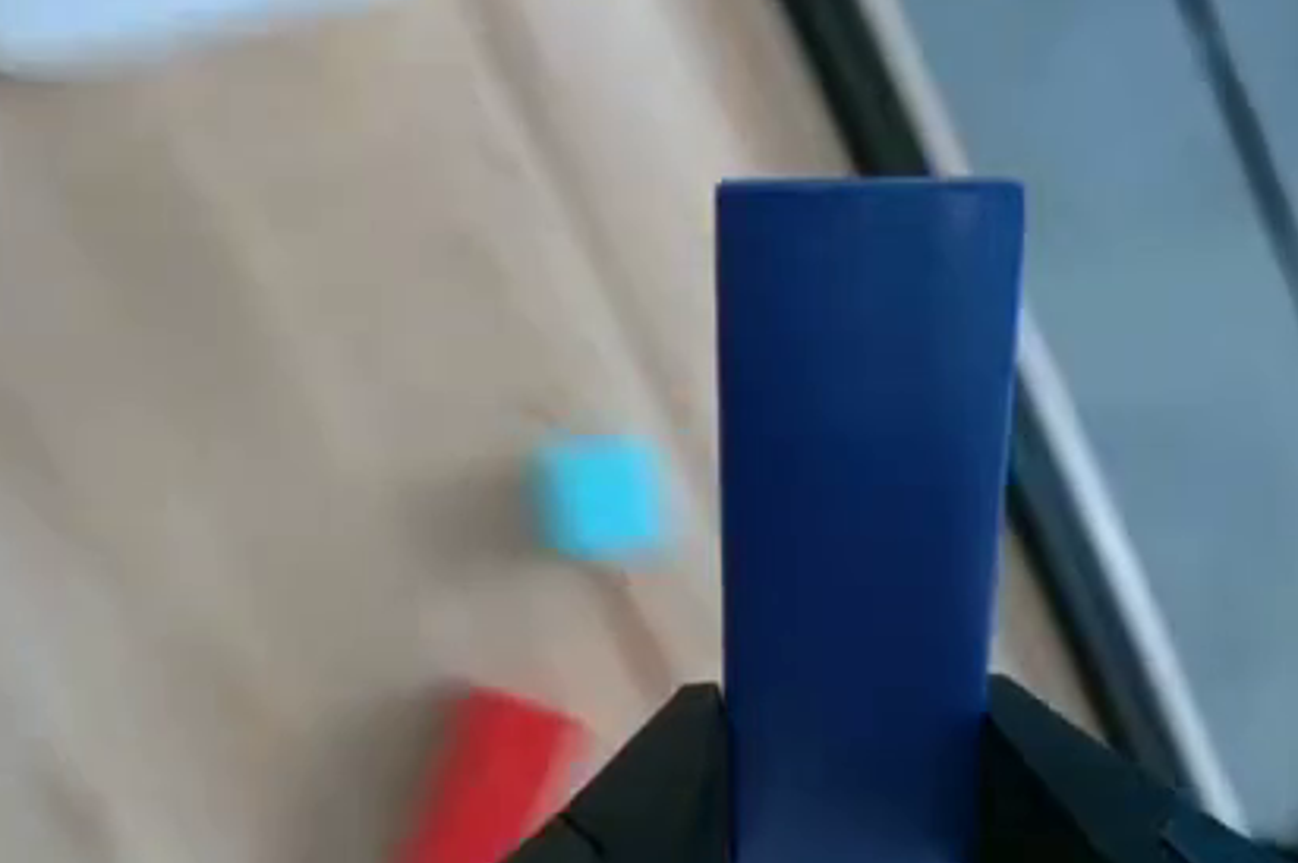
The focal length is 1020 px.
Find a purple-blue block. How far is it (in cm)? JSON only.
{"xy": [864, 266], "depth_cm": 8.3}
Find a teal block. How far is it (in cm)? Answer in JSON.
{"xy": [600, 470], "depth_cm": 27.2}
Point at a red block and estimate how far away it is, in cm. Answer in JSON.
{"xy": [515, 741], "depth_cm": 25.9}
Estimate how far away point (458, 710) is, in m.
0.28
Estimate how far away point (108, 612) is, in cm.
25.1
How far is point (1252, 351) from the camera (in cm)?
165.7
